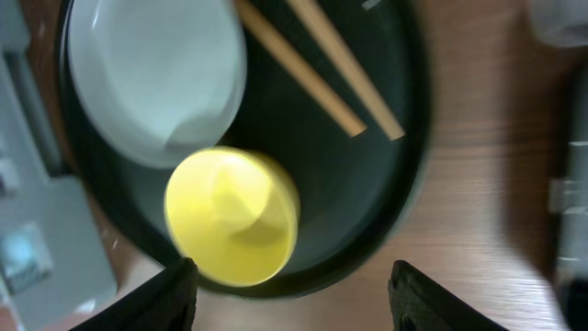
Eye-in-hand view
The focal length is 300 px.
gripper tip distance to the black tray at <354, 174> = 16.4 cm
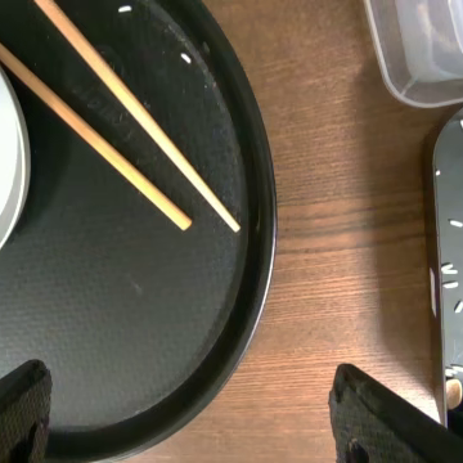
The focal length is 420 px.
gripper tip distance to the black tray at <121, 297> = 18.2 cm
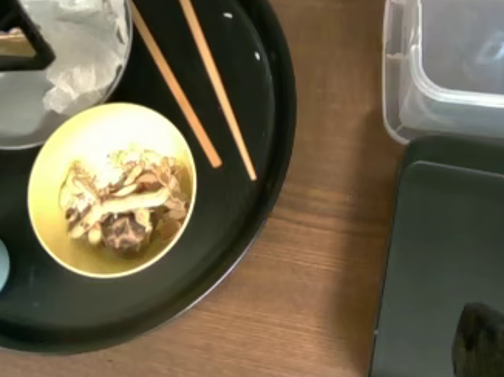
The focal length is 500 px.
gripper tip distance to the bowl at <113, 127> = 28.7 cm
